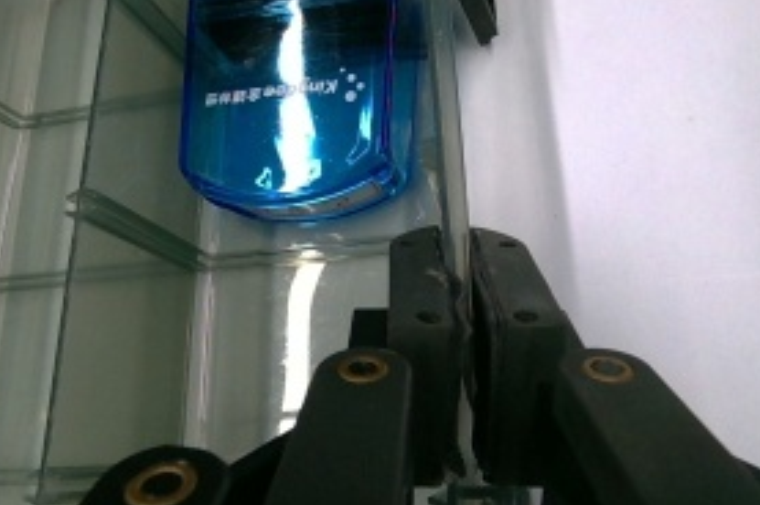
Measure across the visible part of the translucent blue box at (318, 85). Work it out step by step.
Physical size ≈ 5.1 cm
Endpoints: (185, 85), (418, 85)
Apparent size = 418 - 185 = 233 px
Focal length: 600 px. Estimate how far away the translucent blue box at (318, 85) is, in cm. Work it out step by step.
Distance from the camera = focal length · physical size / apparent size = 600 · 5.1 / 233 = 13.1 cm
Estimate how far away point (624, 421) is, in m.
0.063
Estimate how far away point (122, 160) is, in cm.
11.8
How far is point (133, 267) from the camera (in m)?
0.118
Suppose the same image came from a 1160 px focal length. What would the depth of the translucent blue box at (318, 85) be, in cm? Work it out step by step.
Distance from the camera = focal length · physical size / apparent size = 1160 · 5.1 / 233 = 25.4 cm
